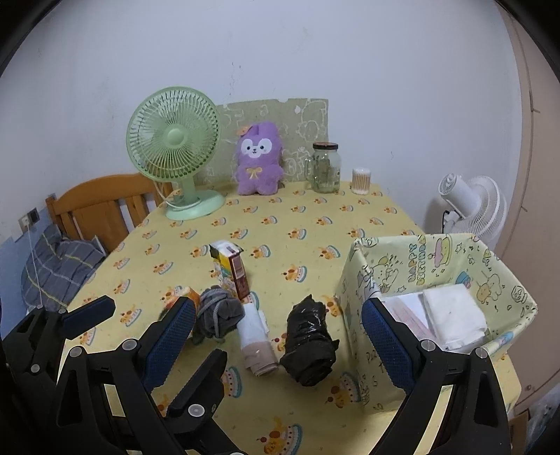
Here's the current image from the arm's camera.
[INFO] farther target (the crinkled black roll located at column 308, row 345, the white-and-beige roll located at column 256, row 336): the white-and-beige roll
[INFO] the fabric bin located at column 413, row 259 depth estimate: 21.3 cm
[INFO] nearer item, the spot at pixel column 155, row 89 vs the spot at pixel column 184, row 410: the spot at pixel column 184, row 410
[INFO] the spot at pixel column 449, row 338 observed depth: 15.9 cm
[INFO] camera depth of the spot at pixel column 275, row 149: 57.2 cm
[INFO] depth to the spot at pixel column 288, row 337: 20.8 cm
